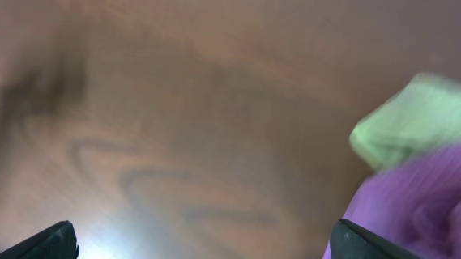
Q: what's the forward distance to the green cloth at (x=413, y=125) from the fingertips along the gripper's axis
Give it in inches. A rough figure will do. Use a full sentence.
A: The forward offset of the green cloth at (x=413, y=125) from the gripper's fingertips along the gripper's axis is 7 inches.
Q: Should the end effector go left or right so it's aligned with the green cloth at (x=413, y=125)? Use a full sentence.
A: To grasp the green cloth at (x=413, y=125), the jaws have to slide right.
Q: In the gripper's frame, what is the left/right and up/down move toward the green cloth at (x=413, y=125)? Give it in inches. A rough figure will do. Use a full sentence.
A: To line the gripper up with the green cloth at (x=413, y=125) in its own frame, it should move 9 inches to the right and 1 inch down.
